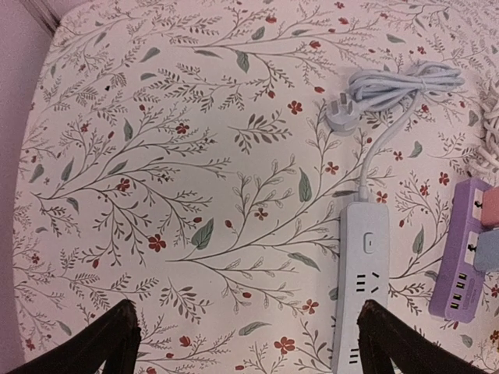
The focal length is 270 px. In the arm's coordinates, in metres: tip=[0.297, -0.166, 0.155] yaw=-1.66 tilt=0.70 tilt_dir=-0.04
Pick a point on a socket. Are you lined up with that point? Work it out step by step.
Socket: pixel (364, 222)
Going straight down, the gripper lands at: (254, 281)
Gap right in the image ≈ 0.100 m
Gap up in the image ≈ 0.050 m
Image right, in the arm's axes = (cos(yaw), sin(yaw)) = (cos(-1.66), sin(-1.66)) = (-0.089, -0.996)
Image up, in the arm's axes = (-sin(yaw), cos(yaw)) = (0.996, -0.089)
Move = gap right × image right + gap up × image up = 0.100 × (-0.089, -0.996) + 0.050 × (0.996, -0.089) = (0.041, -0.104) m
Goal = tip + move = (0.297, -0.166) + (0.041, -0.104) = (0.338, -0.270) m
Distance to move = √(0.041² + (-0.104)²) = 0.112 m
Lined up (within 0.02 m)? 0.112 ≥ 0.02, so no
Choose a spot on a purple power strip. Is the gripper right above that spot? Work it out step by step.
Purple power strip: pixel (460, 284)
Going straight down, the gripper lands at: (254, 281)
Gap right in the image ≈ 0.214 m
Gap up in the image ≈ -0.021 m
Image right, in the arm's axes = (cos(yaw), sin(yaw)) = (cos(-1.66), sin(-1.66)) = (-0.089, -0.996)
Image up, in the arm's axes = (-sin(yaw), cos(yaw)) = (0.996, -0.089)
Move = gap right × image right + gap up × image up = 0.214 × (-0.089, -0.996) + (-0.021) × (0.996, -0.089) = (-0.040, -0.211) m
Goal = tip + move = (0.297, -0.166) + (-0.040, -0.211) = (0.257, -0.377) m
Distance to move = √((-0.040)² + (-0.211)²) = 0.215 m
Lined up (within 0.02 m)? 0.215 ≥ 0.02, so no
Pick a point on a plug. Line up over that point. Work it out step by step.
Plug: pixel (344, 112)
Going straight down, the gripper lands at: (254, 281)
Gap right in the image ≈ 0.093 m
Gap up in the image ≈ 0.162 m
Image right, in the arm's axes = (cos(yaw), sin(yaw)) = (cos(-1.66), sin(-1.66)) = (-0.089, -0.996)
Image up, in the arm's axes = (-sin(yaw), cos(yaw)) = (0.996, -0.089)
Move = gap right × image right + gap up × image up = 0.093 × (-0.089, -0.996) + 0.162 × (0.996, -0.089) = (0.153, -0.107) m
Goal = tip + move = (0.297, -0.166) + (0.153, -0.107) = (0.450, -0.273) m
Distance to move = √(0.153² + (-0.107)²) = 0.187 m
Lined up to begin with (within 0.02 m)? 0.187 ≥ 0.02, so no
